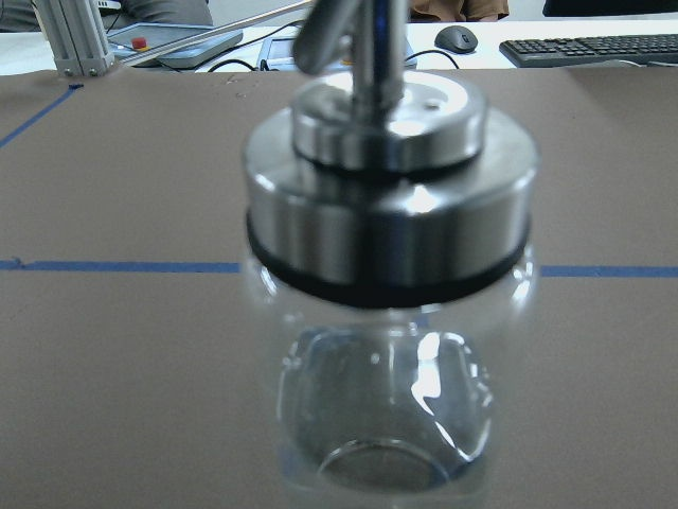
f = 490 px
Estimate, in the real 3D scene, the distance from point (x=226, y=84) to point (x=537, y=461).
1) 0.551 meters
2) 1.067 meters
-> 1) 0.551 meters
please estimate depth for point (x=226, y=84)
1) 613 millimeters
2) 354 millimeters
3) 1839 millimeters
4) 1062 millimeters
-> 1) 613 millimeters
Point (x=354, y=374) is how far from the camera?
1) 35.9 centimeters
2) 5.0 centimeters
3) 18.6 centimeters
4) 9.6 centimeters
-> 3) 18.6 centimeters
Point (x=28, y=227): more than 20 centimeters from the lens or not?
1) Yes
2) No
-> 1) Yes
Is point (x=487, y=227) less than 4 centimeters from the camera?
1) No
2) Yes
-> 1) No
